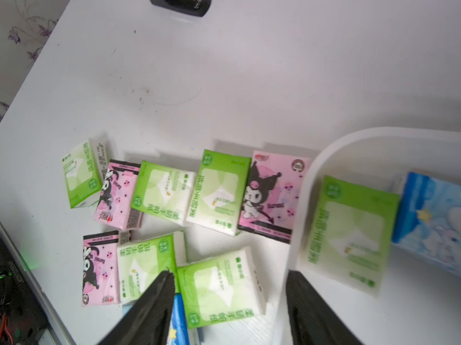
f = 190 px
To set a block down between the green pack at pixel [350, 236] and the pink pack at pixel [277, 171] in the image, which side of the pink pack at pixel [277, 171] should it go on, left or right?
right
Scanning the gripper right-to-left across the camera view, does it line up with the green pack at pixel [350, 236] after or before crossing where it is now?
before
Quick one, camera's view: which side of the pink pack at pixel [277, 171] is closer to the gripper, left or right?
left
